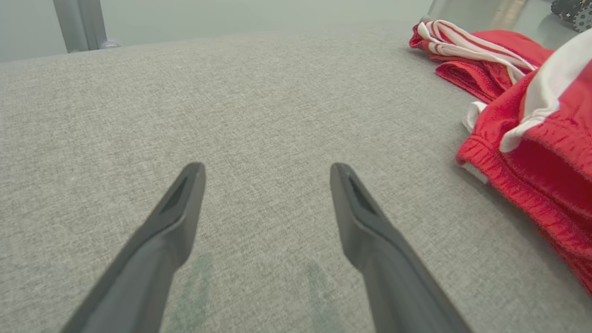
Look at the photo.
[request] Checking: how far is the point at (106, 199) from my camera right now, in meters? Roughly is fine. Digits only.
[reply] 0.13
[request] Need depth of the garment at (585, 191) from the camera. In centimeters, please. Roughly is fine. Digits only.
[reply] 16
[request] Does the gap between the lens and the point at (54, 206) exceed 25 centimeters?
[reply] No
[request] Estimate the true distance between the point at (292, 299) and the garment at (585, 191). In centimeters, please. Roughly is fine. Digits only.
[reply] 15
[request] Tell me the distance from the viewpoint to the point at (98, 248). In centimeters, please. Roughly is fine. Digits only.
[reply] 11
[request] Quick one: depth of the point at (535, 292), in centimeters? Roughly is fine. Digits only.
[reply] 16
